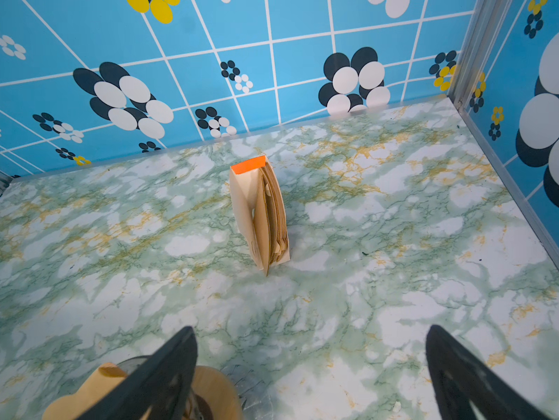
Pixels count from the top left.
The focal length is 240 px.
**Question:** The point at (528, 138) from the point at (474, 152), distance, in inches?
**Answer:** 3.1

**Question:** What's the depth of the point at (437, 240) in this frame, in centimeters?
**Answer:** 32.2

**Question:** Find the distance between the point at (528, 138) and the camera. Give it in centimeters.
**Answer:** 33.5

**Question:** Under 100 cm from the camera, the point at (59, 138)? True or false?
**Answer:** true

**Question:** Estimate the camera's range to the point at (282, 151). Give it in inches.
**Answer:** 19.8

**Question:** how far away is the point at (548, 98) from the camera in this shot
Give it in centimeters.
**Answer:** 29.3

